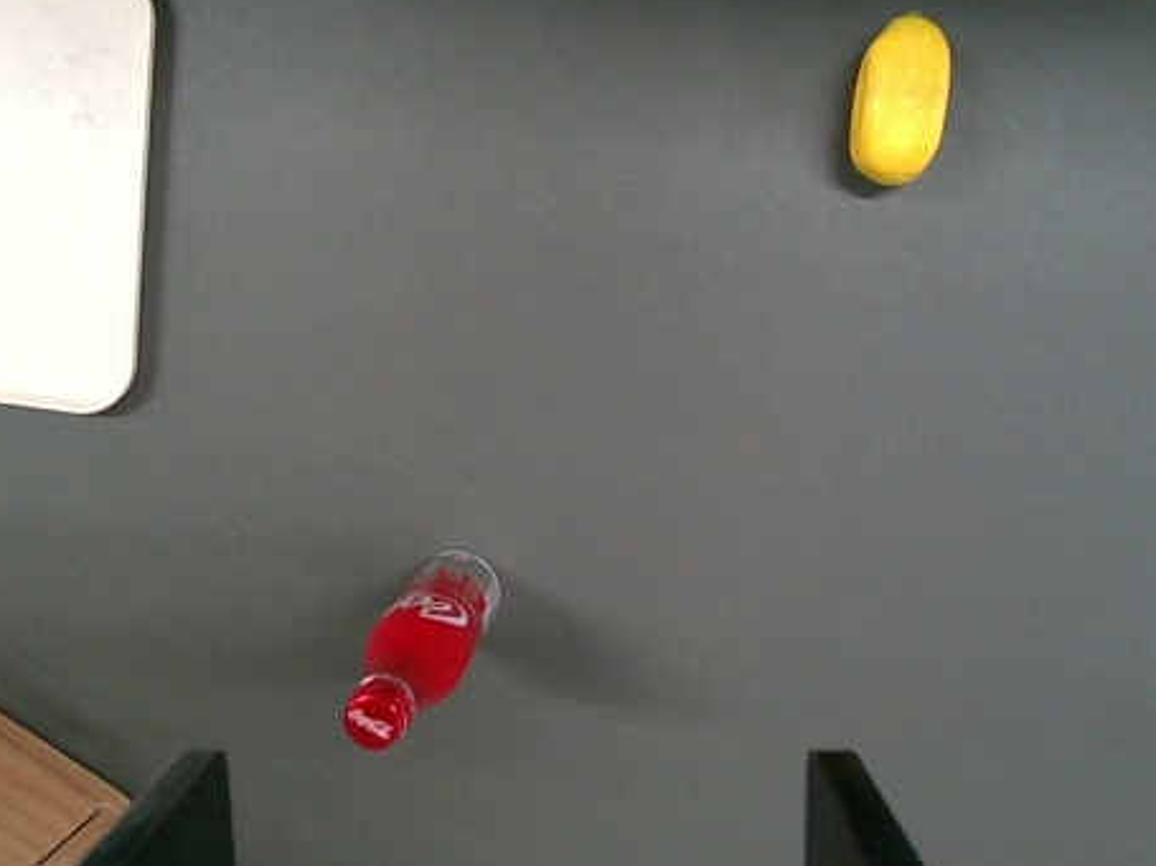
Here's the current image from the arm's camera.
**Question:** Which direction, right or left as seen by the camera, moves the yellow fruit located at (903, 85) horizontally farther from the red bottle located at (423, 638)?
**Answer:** right

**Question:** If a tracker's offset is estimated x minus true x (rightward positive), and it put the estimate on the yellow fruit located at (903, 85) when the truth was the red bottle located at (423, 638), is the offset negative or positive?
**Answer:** positive

